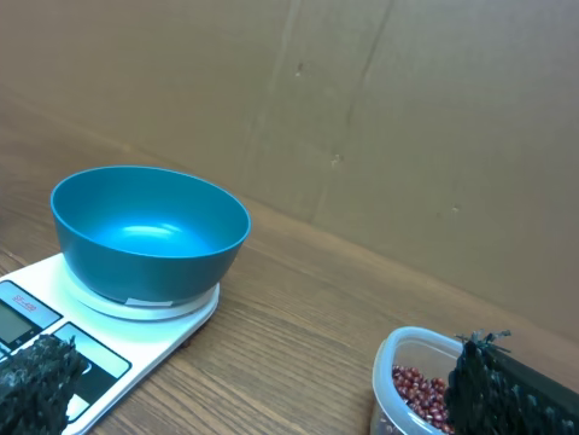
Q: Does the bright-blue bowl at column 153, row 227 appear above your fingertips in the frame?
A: Yes.
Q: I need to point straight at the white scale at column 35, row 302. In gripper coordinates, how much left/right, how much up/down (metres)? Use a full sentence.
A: The alignment correction needed for the white scale at column 35, row 302 in the gripper's own frame is 0.189 metres left and 0.122 metres down.
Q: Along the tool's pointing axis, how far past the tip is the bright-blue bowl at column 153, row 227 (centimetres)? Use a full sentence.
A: Along the gripper's pointing direction, the bright-blue bowl at column 153, row 227 lies ahead of the fingertips by 29.8 centimetres.
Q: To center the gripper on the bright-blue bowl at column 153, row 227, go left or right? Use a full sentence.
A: With the gripper as reference, the bright-blue bowl at column 153, row 227 sits to the left.
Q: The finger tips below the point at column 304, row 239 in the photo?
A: Yes.
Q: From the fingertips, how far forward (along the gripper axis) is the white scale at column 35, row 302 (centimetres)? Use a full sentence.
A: Measured along the approach axis, the fingertips are short of the white scale at column 35, row 302 by 18.2 centimetres.
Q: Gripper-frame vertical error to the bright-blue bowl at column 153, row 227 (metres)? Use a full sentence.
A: The gripper's vertical error to the bright-blue bowl at column 153, row 227, expressed in its own frame, is 0.112 metres down.
